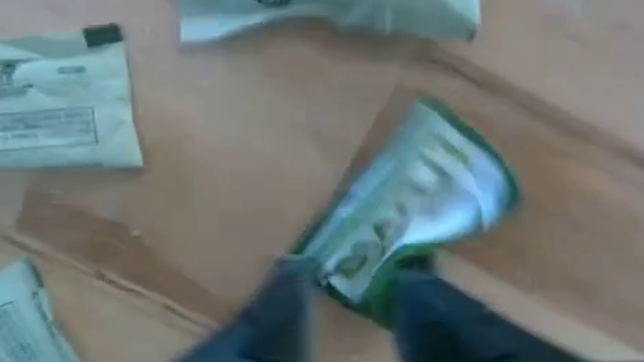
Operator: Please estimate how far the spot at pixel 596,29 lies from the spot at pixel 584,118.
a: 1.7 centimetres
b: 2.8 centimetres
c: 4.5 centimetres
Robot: a
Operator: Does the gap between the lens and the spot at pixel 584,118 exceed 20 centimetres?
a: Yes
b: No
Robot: b
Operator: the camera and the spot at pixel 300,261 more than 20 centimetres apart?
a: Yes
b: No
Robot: b
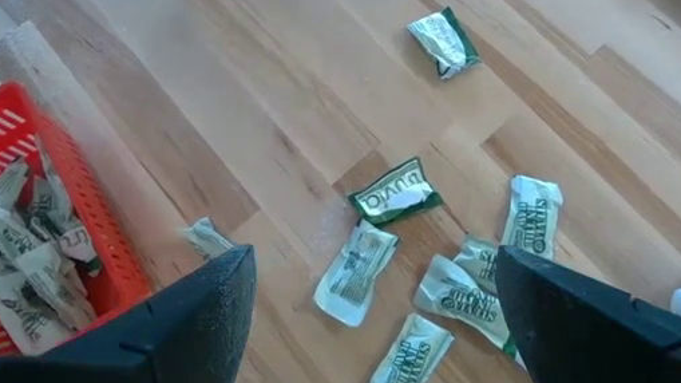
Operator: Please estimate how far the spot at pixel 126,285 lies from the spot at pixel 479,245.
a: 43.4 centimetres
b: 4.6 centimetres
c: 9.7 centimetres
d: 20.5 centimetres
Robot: d
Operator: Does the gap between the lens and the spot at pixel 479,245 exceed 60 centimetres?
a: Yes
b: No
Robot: b
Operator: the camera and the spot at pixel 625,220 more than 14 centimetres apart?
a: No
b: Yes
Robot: b
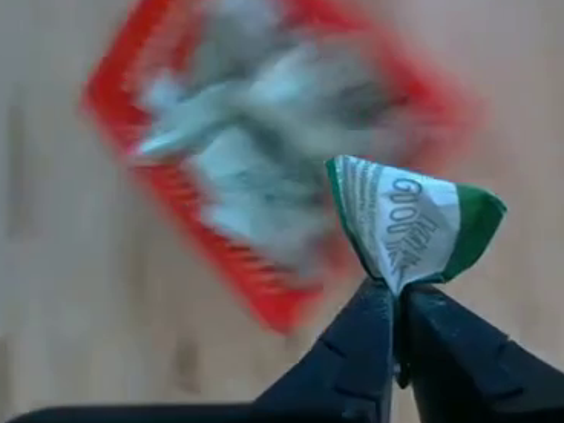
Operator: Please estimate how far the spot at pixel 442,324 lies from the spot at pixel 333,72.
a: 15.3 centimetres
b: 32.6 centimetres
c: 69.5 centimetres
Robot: a
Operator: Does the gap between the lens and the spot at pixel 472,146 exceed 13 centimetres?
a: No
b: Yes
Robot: b
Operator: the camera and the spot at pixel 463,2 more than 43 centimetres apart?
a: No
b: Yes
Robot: a
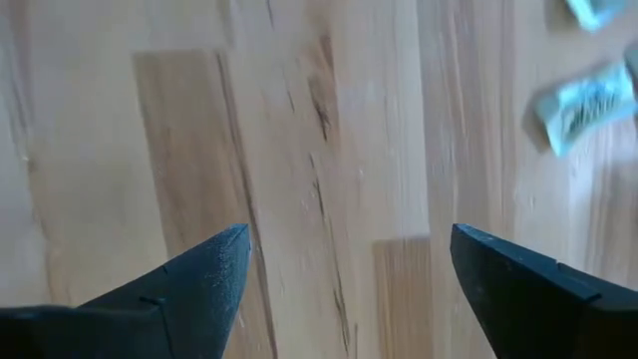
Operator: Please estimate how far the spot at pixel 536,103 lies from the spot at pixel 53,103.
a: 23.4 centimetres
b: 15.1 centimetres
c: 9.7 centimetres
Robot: a
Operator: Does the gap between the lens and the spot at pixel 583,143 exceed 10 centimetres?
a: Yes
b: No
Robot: a
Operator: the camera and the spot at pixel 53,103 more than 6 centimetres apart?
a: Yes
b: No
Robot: a
